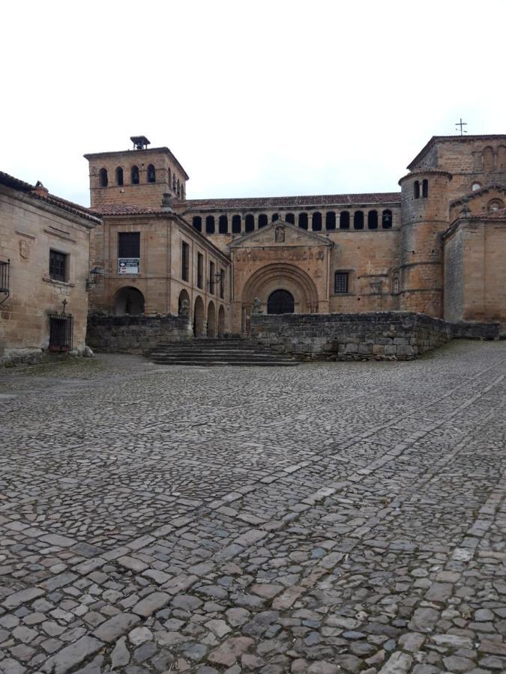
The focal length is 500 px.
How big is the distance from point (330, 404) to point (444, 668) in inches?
253

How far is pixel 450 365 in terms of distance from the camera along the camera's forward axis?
14.4 metres

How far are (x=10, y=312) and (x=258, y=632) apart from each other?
15.5 m

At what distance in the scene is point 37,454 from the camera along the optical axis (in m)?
5.07

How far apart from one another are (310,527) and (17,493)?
7.51 ft

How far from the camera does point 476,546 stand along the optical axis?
297cm

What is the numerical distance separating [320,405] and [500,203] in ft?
106

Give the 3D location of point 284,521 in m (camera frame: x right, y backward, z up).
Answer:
(0.21, -3.41, -1.25)

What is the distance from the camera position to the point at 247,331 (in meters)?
37.3

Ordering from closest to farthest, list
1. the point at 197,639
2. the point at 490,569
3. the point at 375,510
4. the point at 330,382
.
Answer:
the point at 197,639 < the point at 490,569 < the point at 375,510 < the point at 330,382

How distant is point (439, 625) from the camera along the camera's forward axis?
222cm

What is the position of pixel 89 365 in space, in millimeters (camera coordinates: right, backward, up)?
(-5249, -16156, -903)

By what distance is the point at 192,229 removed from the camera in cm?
2866

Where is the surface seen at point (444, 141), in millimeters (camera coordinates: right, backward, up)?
(15023, -39531, 15347)

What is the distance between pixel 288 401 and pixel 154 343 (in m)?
12.4

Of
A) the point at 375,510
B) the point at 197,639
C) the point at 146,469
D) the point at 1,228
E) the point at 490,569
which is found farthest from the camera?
the point at 1,228

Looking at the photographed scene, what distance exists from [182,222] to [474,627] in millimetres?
26316

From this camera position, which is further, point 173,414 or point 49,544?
point 173,414

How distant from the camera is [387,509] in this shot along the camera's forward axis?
362cm

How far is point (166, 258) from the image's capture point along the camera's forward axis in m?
25.9

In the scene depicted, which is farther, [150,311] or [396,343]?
[150,311]

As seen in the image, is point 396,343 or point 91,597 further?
point 396,343

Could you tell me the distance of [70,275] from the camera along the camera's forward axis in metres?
18.5
